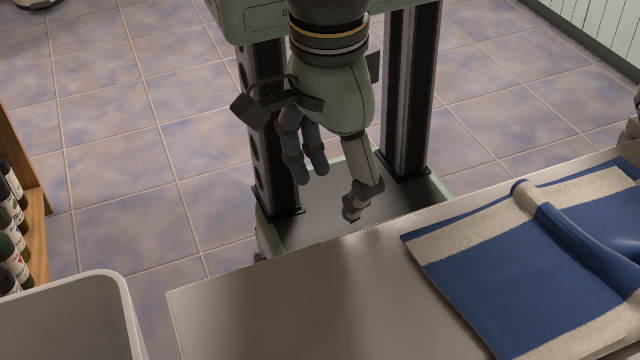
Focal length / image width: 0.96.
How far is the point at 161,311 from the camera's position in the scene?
1.629m

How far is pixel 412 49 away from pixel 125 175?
3.730 feet

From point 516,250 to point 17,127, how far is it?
2.113 meters

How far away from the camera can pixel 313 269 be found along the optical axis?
0.629 m

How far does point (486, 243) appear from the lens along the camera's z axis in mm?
634

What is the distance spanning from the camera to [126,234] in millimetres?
1840

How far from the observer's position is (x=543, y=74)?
2.372 meters

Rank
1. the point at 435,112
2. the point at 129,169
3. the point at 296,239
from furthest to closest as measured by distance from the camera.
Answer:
the point at 435,112 → the point at 129,169 → the point at 296,239

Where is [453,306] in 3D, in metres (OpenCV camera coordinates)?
(0.126, 0.120, 0.581)

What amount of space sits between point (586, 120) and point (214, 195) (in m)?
1.312

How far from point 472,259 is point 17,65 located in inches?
98.08

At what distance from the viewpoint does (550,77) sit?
7.733 feet

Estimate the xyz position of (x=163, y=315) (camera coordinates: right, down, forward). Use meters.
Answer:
(-0.413, 0.358, 1.620)

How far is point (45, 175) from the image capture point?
6.738ft

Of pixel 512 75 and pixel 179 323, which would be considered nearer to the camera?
pixel 179 323

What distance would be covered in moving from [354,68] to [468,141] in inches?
67.42

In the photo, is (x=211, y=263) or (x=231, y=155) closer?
(x=211, y=263)

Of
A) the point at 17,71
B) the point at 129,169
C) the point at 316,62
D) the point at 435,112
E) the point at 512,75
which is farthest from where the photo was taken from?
the point at 17,71

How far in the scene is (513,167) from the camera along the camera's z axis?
198.9cm

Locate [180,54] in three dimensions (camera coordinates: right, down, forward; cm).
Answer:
(-58.9, -53.0, 259.2)

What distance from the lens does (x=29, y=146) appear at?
2.173 m

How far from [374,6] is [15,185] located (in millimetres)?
1256

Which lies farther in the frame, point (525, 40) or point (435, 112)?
point (525, 40)
